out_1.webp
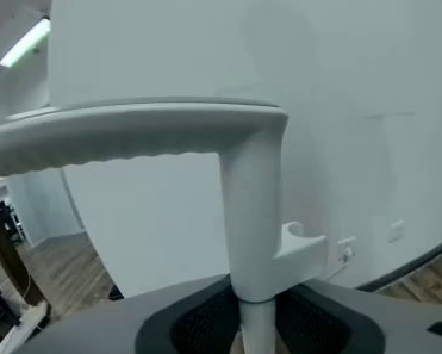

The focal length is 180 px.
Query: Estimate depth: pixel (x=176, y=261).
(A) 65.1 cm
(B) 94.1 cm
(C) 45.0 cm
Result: A
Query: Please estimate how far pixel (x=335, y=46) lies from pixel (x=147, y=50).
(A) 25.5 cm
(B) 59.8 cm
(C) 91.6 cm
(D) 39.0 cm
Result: B
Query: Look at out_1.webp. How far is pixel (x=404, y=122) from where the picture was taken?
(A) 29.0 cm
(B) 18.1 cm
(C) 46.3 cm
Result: C
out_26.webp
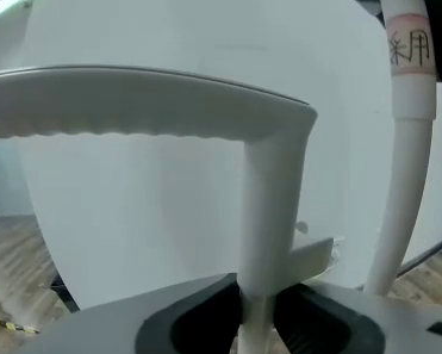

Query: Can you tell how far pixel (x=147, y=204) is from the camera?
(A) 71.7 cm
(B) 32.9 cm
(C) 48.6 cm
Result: C
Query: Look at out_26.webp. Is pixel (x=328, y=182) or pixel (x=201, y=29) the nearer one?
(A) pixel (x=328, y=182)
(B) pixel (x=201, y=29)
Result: B
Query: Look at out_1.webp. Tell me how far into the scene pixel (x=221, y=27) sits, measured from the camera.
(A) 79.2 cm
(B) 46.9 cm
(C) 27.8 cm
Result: B
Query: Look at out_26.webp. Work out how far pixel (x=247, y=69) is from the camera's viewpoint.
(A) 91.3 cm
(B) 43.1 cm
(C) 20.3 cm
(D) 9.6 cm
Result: B
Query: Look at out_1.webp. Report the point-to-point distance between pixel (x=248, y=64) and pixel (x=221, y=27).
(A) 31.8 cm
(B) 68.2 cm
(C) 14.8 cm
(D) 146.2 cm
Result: C
